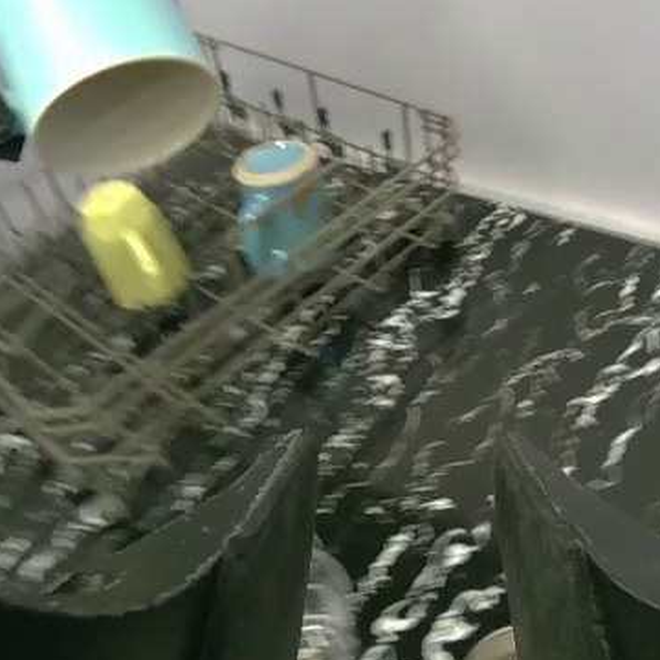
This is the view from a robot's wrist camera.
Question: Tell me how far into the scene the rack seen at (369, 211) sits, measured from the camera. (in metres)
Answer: roughly 0.87 metres

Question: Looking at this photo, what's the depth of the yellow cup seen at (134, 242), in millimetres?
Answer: roughly 693 millimetres

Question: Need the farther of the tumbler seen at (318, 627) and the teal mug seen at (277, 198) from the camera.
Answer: the teal mug

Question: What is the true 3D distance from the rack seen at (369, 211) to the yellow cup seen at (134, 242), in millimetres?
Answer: roughly 287 millimetres

